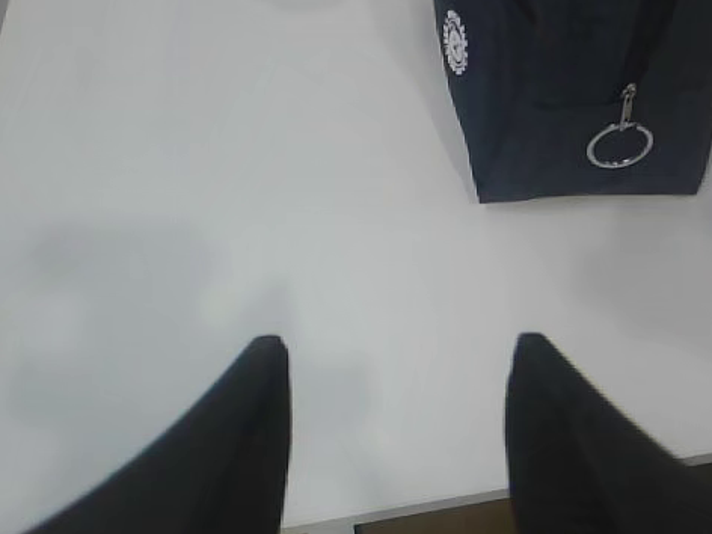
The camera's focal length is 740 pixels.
The gap from the gripper tips to the small white logo is around 30.7cm.
